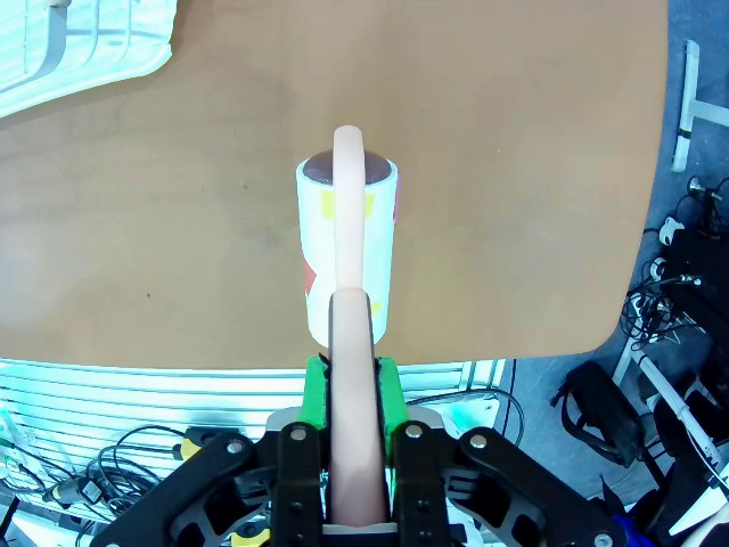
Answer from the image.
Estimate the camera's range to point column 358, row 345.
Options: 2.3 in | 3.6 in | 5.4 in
5.4 in
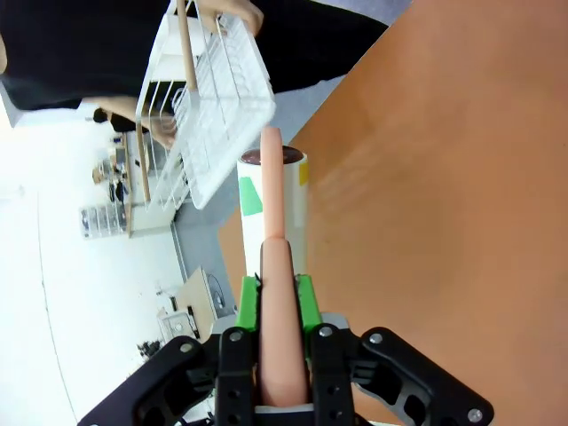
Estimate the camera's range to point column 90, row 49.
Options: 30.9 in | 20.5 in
20.5 in
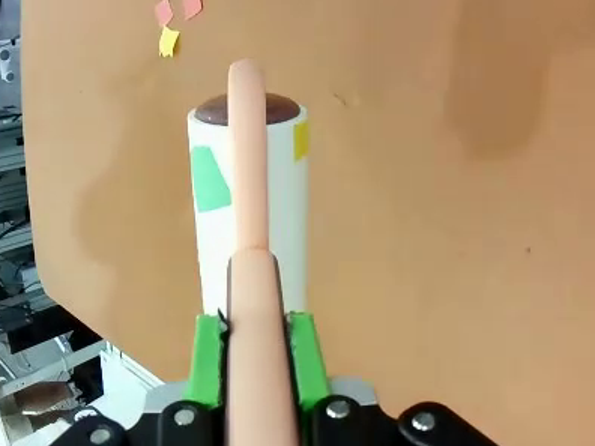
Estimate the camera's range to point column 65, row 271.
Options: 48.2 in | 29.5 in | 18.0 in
29.5 in
